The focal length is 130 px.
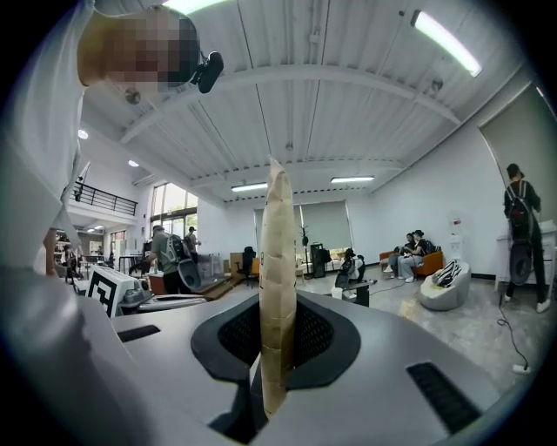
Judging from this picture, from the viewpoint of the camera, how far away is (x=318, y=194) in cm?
462.1

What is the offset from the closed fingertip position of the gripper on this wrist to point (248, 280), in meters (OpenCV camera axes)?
(-1.018, 1.812, 4.096)

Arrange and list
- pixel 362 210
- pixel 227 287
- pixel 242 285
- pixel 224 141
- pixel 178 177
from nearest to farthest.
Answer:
1. pixel 224 141
2. pixel 178 177
3. pixel 227 287
4. pixel 242 285
5. pixel 362 210

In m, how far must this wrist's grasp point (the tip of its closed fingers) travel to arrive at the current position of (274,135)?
2.390

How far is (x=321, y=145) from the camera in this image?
2.210 meters

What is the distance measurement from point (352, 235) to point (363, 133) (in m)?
3.380

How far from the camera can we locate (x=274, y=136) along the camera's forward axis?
1.951 meters

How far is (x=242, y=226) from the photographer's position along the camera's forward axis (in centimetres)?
469.4

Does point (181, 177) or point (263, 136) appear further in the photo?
point (181, 177)

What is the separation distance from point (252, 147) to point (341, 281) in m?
3.321

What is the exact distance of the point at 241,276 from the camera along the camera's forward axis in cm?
425.3

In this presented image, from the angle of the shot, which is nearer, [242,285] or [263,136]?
[263,136]

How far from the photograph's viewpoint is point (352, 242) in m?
4.302

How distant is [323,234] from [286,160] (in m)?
2.940

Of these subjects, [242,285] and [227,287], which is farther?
[242,285]

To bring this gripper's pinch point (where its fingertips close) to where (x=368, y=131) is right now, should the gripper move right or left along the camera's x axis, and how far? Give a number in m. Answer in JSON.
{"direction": "right", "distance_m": 1.604}

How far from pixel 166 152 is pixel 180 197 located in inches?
173.06

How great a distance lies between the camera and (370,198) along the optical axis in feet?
14.226

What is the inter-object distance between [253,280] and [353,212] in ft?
14.001

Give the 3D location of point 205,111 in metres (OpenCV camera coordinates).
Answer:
(-0.968, -1.515, 1.283)

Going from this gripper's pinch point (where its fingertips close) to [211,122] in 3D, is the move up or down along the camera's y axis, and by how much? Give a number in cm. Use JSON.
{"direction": "up", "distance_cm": 153.7}

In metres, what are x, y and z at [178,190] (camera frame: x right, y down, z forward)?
(-4.859, -1.690, 5.387)

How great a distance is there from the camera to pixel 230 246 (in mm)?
4604

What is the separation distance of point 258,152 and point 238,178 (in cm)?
84.6

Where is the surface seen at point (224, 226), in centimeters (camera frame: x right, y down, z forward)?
(-202.2, 7.2, 473.3)

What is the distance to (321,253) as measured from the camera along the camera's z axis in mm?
3939

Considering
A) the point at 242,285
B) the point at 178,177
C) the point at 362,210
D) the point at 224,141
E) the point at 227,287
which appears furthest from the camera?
the point at 362,210
